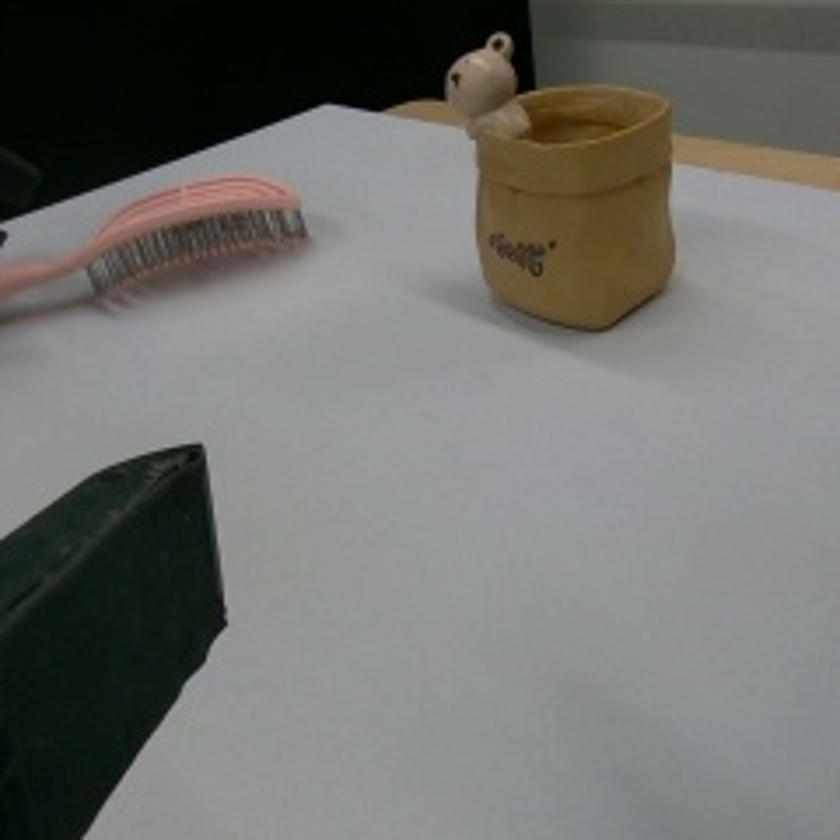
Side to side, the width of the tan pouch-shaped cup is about 8 centimeters.
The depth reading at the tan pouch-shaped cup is 28 centimeters.
